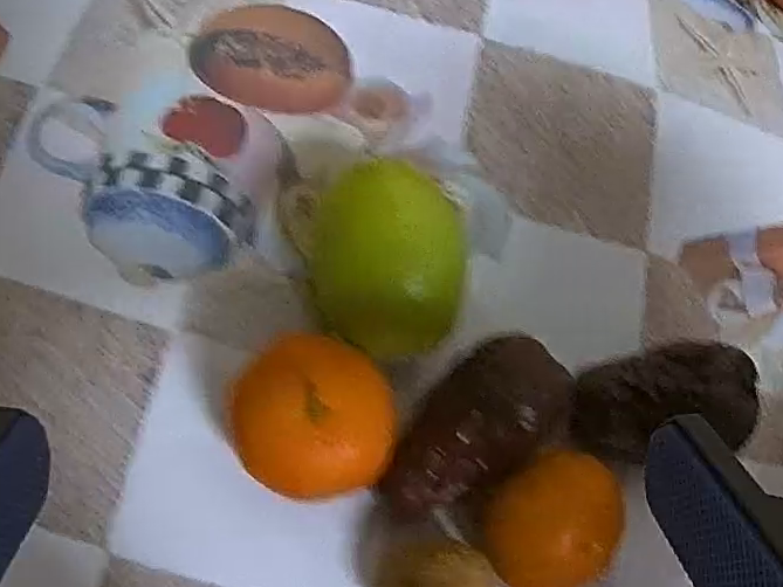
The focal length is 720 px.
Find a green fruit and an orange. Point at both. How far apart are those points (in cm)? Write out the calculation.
Green fruit: pixel (390, 232), depth ≈ 16.9 cm
Orange: pixel (313, 412), depth ≈ 15.1 cm
Difference in the image plane ≈ 4.2 cm
Depth difference = 16.9 - 15.1 = 1.8 cm
Total distance = √(difference in the image plane² + depth difference²) = √(4.2² + 1.8²) = 4.6 cm
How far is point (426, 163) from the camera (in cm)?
21.9
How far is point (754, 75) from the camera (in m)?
0.254
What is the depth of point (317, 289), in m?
0.175
